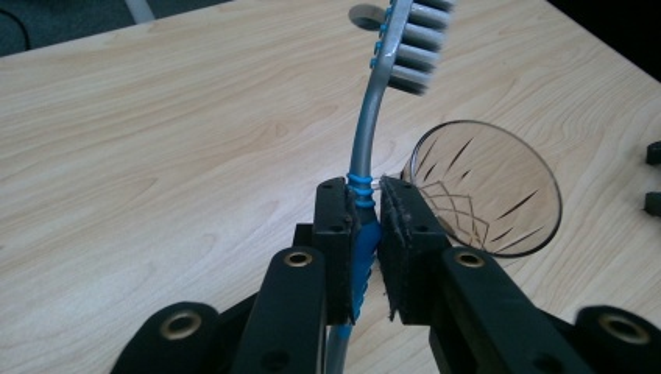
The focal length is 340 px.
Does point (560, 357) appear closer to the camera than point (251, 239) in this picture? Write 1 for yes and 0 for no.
1
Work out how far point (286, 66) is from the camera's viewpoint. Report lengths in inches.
around 12.9 inches
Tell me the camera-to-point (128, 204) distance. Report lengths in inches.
around 9.5 inches
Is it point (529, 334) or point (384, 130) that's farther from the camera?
point (384, 130)
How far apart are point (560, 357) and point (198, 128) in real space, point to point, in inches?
around 11.1 inches
